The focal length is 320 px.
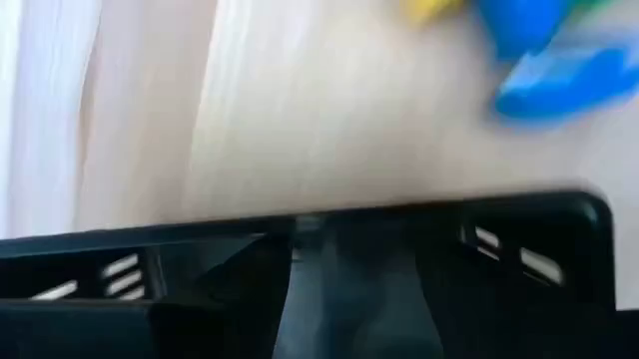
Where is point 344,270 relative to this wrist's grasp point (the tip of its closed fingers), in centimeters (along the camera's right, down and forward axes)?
(-0.1, 1.5, 1.7)

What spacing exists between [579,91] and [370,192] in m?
0.07

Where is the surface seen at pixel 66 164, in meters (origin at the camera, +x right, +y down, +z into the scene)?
(-0.110, -0.008, 0.138)

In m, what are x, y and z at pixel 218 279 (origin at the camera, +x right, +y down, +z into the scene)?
(-0.021, 0.020, 0.066)

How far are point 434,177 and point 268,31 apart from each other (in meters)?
0.08

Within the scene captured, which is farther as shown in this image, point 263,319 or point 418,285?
point 418,285

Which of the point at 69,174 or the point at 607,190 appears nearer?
the point at 607,190

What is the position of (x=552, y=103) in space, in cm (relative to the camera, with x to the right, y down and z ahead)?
(7.3, -2.5, 10.2)

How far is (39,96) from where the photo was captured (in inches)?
5.34

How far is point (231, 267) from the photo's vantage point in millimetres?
72

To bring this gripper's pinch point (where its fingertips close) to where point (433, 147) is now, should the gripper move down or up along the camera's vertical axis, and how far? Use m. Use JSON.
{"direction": "up", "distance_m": 0.032}

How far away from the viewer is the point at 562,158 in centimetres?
11.3

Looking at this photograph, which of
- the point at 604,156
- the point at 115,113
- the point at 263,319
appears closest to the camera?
the point at 263,319

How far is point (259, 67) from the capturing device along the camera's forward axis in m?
0.12

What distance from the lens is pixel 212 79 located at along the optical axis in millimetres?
126

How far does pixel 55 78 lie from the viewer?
13.4 centimetres

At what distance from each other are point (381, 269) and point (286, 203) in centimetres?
4.5

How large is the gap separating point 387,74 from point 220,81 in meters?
0.06

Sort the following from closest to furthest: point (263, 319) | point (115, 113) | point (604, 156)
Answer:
point (263, 319) < point (604, 156) < point (115, 113)

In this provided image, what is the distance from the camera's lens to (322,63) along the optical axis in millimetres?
120

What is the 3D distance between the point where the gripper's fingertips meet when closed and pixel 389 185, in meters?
0.03

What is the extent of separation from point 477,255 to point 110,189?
0.466 ft

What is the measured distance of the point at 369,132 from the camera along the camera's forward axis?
0.12m

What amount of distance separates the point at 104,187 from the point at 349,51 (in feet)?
0.38

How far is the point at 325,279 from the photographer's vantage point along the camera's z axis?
0.419 feet

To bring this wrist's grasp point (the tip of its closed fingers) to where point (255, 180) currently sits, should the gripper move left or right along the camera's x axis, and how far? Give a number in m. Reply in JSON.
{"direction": "left", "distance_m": 0.037}

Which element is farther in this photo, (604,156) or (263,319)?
(604,156)
